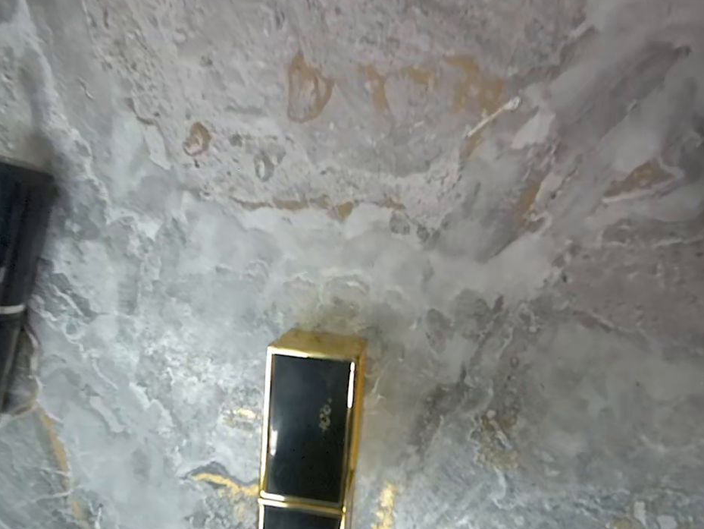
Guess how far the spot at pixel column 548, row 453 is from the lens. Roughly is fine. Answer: 14 centimetres
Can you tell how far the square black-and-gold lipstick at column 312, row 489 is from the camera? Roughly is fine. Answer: 12 centimetres
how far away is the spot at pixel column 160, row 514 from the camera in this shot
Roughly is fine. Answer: 15 centimetres
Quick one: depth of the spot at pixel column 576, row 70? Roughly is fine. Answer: 13 centimetres
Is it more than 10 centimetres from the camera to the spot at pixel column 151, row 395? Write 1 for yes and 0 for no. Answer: 1
